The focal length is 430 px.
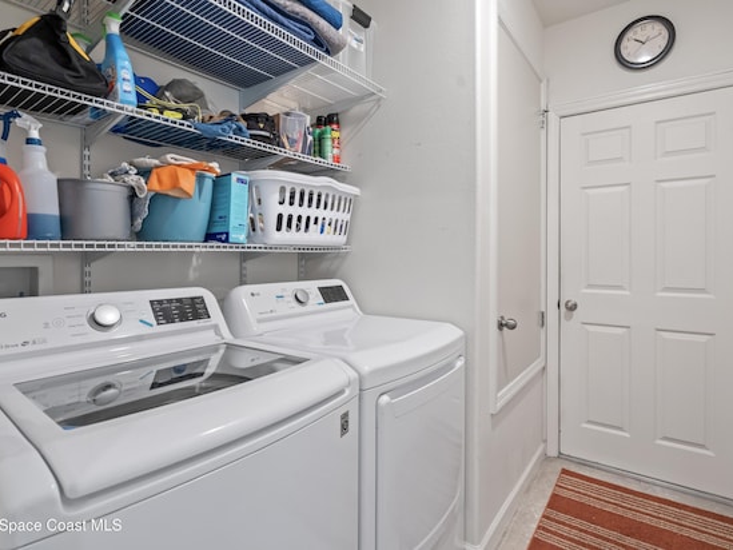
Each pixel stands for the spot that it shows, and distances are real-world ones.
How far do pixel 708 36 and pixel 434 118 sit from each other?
166 cm

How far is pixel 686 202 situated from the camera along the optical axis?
2.25 m

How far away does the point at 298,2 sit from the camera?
1.46 metres

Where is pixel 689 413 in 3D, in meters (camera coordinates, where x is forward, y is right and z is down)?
(2.28, 1.76, 0.75)

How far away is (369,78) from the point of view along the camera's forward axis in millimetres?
1936

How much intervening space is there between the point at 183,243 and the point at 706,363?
260cm

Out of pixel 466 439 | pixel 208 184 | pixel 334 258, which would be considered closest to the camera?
pixel 208 184

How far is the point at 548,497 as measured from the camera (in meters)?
2.28

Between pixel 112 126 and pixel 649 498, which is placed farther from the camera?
pixel 649 498

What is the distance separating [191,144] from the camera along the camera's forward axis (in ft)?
5.28

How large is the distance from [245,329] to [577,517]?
74.7 inches

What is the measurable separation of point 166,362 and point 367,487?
2.02 ft

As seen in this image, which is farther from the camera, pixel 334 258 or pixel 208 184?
pixel 334 258

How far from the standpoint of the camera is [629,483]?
2.39 metres

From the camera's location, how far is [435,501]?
1395mm

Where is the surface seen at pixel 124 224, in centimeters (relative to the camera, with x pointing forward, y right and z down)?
(118, -66, -14)

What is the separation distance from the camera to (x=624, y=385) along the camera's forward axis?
246 centimetres

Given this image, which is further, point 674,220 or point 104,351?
point 674,220

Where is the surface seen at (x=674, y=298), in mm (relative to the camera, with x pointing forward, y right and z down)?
(2303, 1689, 128)

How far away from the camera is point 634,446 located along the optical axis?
7.98 feet

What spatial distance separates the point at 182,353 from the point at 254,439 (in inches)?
20.6

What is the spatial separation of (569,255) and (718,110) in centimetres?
102

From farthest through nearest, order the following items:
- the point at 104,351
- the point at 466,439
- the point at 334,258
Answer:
the point at 334,258 → the point at 466,439 → the point at 104,351
